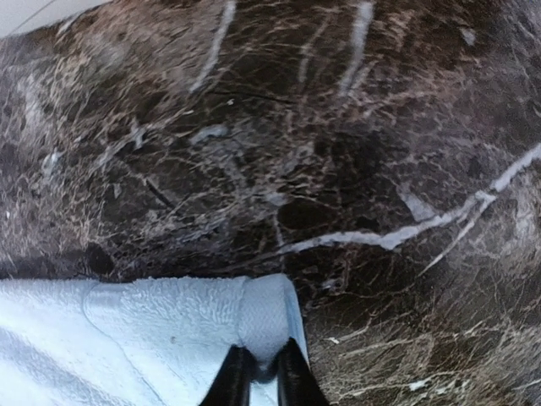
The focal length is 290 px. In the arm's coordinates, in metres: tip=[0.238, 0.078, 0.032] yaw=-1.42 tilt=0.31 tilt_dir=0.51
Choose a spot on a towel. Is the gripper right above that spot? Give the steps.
Towel: pixel (145, 342)
Spot straight below the gripper: (270, 318)
Error right in the image: about -0.050 m
Error up in the image: about -0.007 m
Image right, in the arm's axes = (cos(yaw), sin(yaw)) = (cos(-1.42), sin(-1.42)) = (0.150, -0.989)
Image up, in the arm's axes = (-sin(yaw), cos(yaw)) = (0.989, 0.150)
Move = error right * image right + error up * image up = -0.050 * (0.150, -0.989) + (-0.007) * (0.989, 0.150) = (-0.014, 0.048) m
New position = tip + move = (0.238, 0.078) + (-0.014, 0.048) = (0.224, 0.126) m
Length of the move = sqrt((-0.014)^2 + 0.048^2) = 0.050 m
Lined up (within 0.02 m)? 0.050 >= 0.02, so no
